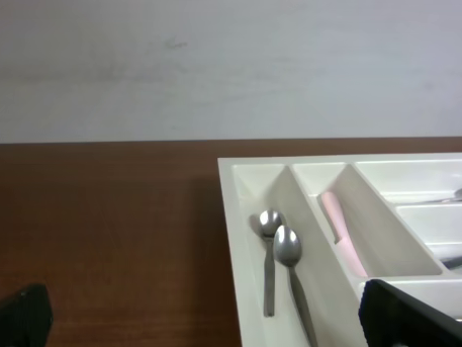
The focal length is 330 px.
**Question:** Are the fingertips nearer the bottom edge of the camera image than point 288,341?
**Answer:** No.

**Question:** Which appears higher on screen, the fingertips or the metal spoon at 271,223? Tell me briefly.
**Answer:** In the image, the metal spoon at 271,223 appears higher than the fingertips.

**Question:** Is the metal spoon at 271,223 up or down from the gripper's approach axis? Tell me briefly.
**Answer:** The gripper should go down.

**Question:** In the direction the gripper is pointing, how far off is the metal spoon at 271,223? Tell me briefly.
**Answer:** Approx. 0.243 metres.

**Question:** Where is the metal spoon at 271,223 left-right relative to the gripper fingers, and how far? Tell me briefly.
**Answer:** About 0.071 metres right, I think.

